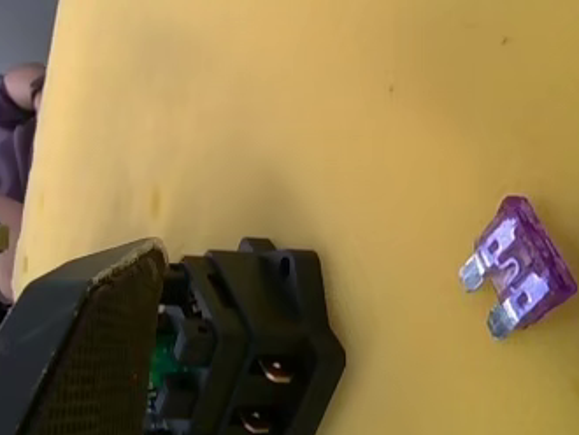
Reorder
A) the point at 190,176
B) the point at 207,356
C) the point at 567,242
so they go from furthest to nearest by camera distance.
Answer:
the point at 190,176 → the point at 207,356 → the point at 567,242

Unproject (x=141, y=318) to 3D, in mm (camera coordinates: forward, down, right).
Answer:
(95, 13, -20)

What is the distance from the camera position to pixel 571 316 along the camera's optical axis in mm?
100

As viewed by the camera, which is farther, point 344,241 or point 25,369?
point 344,241

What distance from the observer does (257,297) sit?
15.0 centimetres

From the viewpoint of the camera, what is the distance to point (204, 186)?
21.2cm

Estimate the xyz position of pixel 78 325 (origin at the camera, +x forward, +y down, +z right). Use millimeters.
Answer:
(71, 11, -21)

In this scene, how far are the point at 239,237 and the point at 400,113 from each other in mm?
69

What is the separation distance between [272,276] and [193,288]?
0.02 metres

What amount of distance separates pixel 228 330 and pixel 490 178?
0.06 meters

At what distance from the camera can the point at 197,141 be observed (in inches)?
8.76

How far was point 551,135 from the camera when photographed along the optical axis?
0.346 feet

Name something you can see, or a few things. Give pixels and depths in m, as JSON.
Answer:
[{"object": "purple fuse", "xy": [521, 267], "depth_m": 0.103}]

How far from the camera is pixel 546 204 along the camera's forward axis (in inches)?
4.15

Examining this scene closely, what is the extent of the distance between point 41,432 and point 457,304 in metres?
0.07

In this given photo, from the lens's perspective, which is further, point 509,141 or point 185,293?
point 185,293

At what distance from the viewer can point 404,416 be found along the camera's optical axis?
4.92 inches

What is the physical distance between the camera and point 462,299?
0.12m
